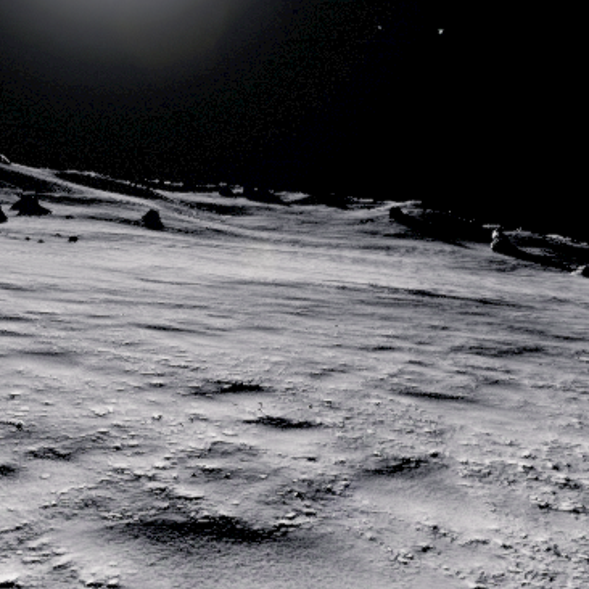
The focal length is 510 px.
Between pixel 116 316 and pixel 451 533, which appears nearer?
pixel 451 533

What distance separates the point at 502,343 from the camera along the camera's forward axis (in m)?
11.2

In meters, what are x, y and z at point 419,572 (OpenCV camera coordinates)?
(0.63, 1.40, 2.42)

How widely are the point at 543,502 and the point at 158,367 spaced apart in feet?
13.4

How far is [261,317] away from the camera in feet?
34.6

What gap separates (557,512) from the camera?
334 centimetres

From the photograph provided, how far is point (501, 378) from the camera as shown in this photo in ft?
24.9

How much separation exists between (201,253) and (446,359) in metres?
19.1

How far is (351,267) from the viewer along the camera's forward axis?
28640 mm

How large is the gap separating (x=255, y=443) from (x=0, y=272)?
10.8 metres

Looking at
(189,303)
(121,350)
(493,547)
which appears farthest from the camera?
(189,303)

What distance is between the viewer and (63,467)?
306 cm

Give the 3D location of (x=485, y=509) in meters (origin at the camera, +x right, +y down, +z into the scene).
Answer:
(1.26, 1.43, 3.24)

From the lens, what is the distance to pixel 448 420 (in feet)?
16.9

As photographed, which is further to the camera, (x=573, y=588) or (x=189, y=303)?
(x=189, y=303)

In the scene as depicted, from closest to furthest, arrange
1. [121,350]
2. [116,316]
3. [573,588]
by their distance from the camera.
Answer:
[573,588] < [121,350] < [116,316]

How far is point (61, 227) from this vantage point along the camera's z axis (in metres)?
33.2

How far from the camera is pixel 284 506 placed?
293 cm

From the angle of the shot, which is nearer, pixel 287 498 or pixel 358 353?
pixel 287 498

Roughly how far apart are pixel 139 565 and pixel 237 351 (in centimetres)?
497

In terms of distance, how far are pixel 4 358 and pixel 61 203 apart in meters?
53.5

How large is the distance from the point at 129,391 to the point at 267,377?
5.64ft

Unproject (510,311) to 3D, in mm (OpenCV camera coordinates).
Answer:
(7419, 660, 17708)
